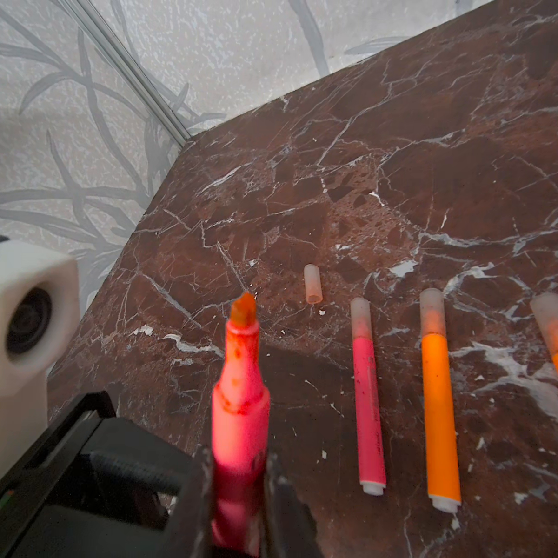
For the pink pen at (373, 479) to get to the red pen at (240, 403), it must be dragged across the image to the left.
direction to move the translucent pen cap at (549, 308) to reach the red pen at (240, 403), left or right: left
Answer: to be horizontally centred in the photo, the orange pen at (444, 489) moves left.
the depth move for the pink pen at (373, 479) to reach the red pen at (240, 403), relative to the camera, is closer
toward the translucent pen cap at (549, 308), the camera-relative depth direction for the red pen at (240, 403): farther
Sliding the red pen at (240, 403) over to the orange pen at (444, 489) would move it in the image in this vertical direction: down.
